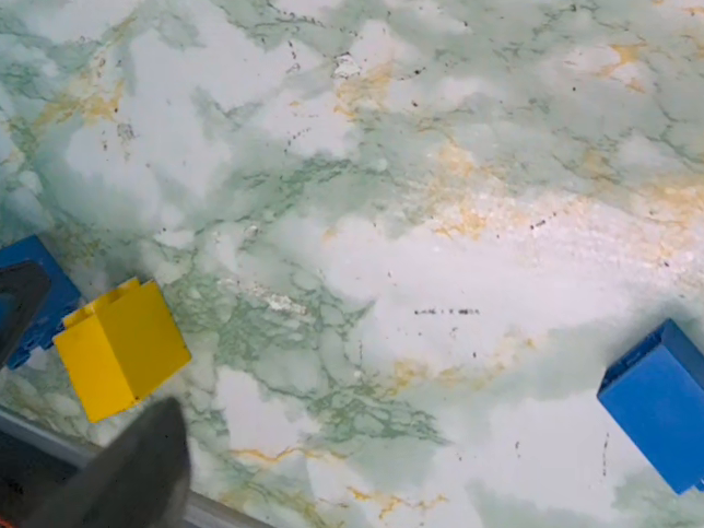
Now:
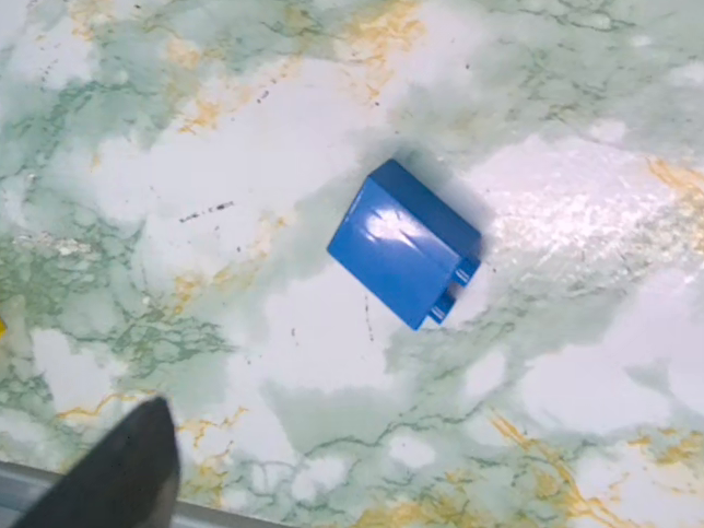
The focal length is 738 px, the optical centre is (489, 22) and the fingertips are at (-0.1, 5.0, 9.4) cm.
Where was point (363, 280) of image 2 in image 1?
[623, 424]
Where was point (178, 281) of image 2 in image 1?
[399, 366]
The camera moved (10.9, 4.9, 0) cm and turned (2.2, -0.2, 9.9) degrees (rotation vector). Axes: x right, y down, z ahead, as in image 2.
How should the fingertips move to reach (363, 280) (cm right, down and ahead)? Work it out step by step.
Same point in image 1: (623, 424)
Lens distortion: small
With the camera's turn undone = (623, 424) rotated by (-2.2, 0.2, -9.9) degrees = (700, 432)
Shift in x = 700 - 363 = 337 px
Pixels from centre = 700 - 489 = 211 px
Depth = (focal length * move right - pixels from centre * move ahead) / shift = (738 * 10.9 - 211 * 0) / 337 = (8044.2 - 0) / 337 = 8044.2 / 337 = 23.9 cm
Right of the camera: about -4.1 cm
Down from the camera: about 7.9 cm
From the fingertips = (right, down, depth) - fingertips = (-4.1, 7.9, 23.9) - (-0.1, 5.0, 9.4) = (-4.0, 2.9, 14.5) cm
Is that point where the fingertips would close? no
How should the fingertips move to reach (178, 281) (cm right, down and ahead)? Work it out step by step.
Same point in image 1: (399, 366)
Lens distortion: small
With the camera's turn undone = (399, 366) rotated by (-2.2, 0.2, -9.9) degrees = (464, 411)
Shift in x = 464 - 178 = 286 px
Pixels from centre = 464 - 489 = -25 px
Depth = (focal length * move right - pixels from centre * move ahead) / shift = (738 * 10.9 - (-25) * 0) / 286 = (8044.2 - 0) / 286 = 8044.2 / 286 = 28.1 cm
Right of the camera: about -12.0 cm
Down from the camera: about 9.3 cm
From the fingertips = (right, down, depth) - fingertips = (-12.0, 9.3, 28.1) - (-0.1, 5.0, 9.4) = (-11.9, 4.3, 18.7) cm
Is that point where the fingertips would close? no
